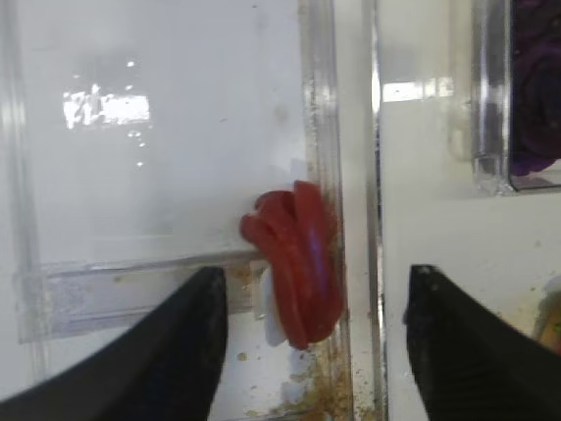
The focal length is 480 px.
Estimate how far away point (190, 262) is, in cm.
28.1
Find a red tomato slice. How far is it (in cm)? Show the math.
Position in the image: (256, 232)
Opposite edges: (251, 216), (307, 342)
Span in pixels = sqrt((307 - 251)^2 + (342 - 216)^2) = 138 px
True span: about 7.0 cm
Distance = focal length * true span / span in pixels = 480 * 7.0 / 138 = 24.3 cm
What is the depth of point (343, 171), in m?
0.286
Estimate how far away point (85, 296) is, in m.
0.277
